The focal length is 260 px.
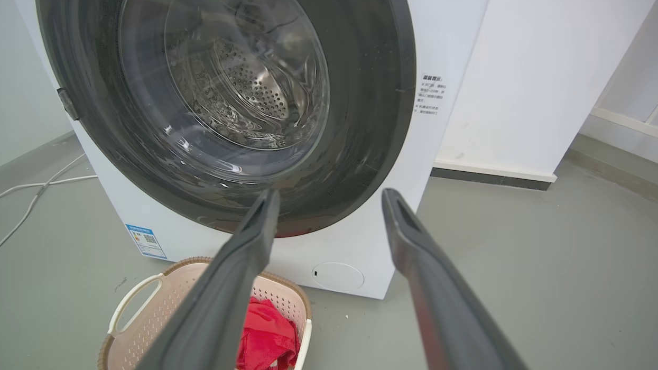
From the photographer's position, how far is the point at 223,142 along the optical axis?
44.2 cm

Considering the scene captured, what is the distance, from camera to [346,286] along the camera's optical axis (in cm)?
59.0

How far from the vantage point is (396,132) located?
0.298 m

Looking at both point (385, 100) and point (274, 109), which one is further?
point (274, 109)

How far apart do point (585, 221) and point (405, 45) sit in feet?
3.459

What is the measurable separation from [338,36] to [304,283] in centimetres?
51.8

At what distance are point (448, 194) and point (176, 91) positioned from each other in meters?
0.910

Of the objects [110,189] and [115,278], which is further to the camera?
[115,278]

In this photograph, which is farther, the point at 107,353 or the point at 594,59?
the point at 594,59

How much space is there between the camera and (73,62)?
0.335 m

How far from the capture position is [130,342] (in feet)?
1.394

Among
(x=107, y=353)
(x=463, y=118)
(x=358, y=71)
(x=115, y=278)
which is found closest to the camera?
(x=358, y=71)

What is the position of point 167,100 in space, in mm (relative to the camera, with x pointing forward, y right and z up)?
(404, -257, 134)

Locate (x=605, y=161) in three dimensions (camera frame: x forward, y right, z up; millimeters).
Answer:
(1080, 1187, 101)

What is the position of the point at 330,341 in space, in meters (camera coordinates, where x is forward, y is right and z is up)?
(0.551, 0.002, -0.330)

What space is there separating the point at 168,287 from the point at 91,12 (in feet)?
1.498

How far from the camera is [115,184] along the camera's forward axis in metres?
0.507

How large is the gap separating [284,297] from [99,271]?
1.730ft

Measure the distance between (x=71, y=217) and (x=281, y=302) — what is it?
795 mm

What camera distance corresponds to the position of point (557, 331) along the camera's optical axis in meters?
0.578

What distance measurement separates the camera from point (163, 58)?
0.371 m

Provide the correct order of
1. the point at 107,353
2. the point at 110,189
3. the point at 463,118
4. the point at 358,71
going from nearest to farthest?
the point at 358,71 → the point at 107,353 → the point at 110,189 → the point at 463,118

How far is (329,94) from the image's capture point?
0.321 m
